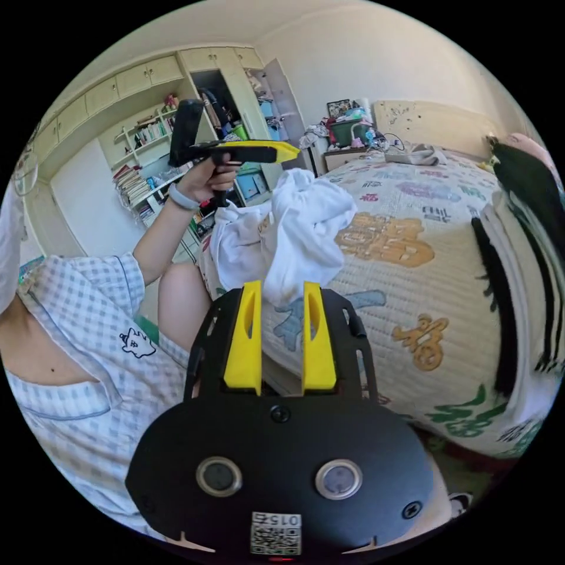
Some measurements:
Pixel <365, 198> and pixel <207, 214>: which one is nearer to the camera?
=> pixel <365, 198>
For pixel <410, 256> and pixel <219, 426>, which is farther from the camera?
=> pixel <410, 256>
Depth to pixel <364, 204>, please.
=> 38.6 centimetres
